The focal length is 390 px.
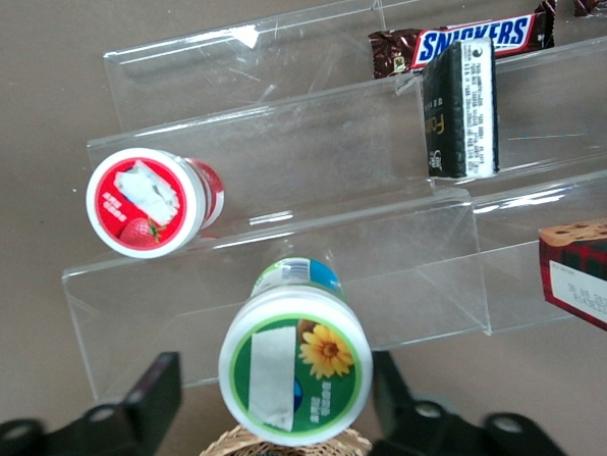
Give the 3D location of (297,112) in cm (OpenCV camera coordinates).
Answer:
(-0.4, -8.4, 28.5)

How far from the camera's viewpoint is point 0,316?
0.374m

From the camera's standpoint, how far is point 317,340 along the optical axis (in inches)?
5.28

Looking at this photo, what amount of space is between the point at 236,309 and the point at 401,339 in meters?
0.096

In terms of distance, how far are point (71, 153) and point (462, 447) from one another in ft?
1.252

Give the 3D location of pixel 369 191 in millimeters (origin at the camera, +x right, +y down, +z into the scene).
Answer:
(53, -30, 316)

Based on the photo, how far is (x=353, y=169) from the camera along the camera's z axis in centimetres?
31.0

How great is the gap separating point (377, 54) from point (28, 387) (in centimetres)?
44.9

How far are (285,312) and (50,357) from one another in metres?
0.357

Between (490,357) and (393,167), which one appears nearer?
(393,167)

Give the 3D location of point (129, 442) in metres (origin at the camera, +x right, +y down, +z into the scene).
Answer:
(-0.040, 0.049, 0.089)

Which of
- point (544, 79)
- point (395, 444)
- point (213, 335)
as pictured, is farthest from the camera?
point (544, 79)

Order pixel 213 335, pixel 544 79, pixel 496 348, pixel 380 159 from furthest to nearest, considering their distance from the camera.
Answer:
pixel 496 348
pixel 544 79
pixel 380 159
pixel 213 335

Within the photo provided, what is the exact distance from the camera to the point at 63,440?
9.9cm

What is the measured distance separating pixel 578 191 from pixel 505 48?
14.4cm

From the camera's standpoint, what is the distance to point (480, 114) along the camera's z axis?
213 millimetres

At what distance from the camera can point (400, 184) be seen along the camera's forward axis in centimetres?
30.9

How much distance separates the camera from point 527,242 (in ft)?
0.708

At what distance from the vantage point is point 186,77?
0.347 meters

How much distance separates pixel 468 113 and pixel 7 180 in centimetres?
39.2

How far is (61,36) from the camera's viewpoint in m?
0.343

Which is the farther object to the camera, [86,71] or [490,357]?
[490,357]
